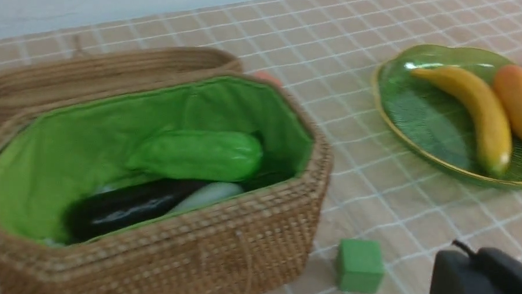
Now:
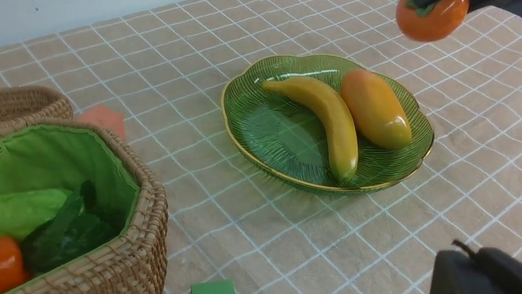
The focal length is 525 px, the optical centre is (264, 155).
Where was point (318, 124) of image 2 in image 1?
[465, 116]
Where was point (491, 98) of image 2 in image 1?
out of view
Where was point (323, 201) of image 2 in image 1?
[467, 191]
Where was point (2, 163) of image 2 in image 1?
[192, 104]
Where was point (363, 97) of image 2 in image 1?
[520, 93]
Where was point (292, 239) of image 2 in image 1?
[433, 219]
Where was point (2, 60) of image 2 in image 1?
[175, 24]
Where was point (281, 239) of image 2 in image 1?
[422, 217]
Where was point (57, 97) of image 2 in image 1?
[231, 59]
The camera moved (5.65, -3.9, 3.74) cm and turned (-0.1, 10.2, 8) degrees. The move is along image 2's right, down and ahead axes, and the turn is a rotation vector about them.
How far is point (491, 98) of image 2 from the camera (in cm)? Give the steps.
Match in image 1: out of view, so can't triangulate
Depth ≈ 79.6 cm
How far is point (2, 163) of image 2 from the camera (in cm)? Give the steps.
Match in image 1: (192, 104)
Lens distortion: small
With the camera's turn undone = (192, 104) rotated by (0.1, -10.2, -8) degrees = (87, 119)
Parallax in x = 87 − 2 = 85 px
Pixels from centre = 87 − 264 = -177 px
Depth = (focal length × move right − pixels from centre × move ahead) ÷ parallax = (525 × 5.65 − (-177) × 3.74) ÷ 85 = (2966.25 − (-661.98)) ÷ 85 = 3628.23 ÷ 85 = 42.7 cm
